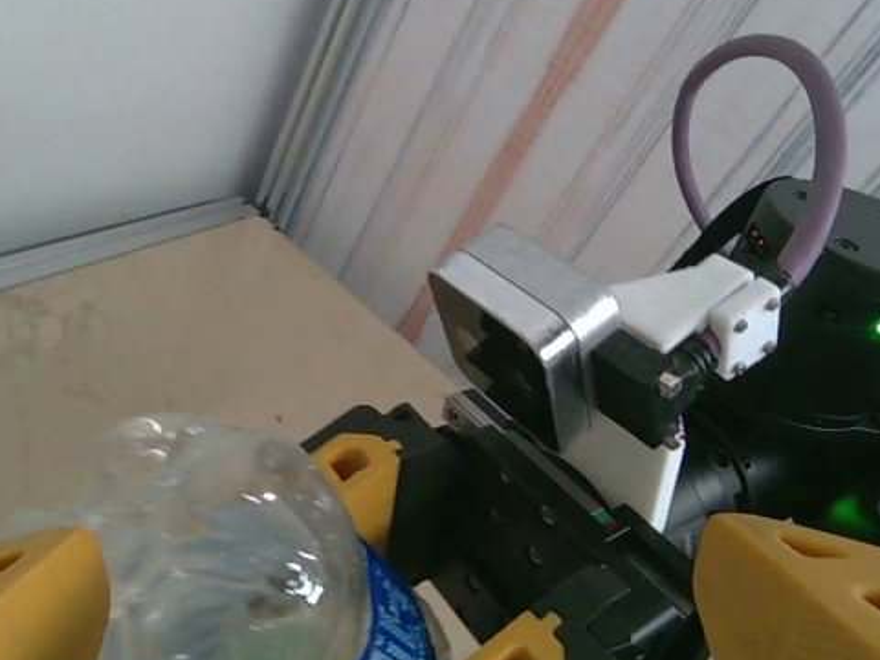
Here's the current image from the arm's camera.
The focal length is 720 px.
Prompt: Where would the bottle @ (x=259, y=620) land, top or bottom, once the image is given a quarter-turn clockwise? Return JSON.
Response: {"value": "top"}

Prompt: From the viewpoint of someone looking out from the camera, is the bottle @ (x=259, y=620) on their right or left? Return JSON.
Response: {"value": "left"}

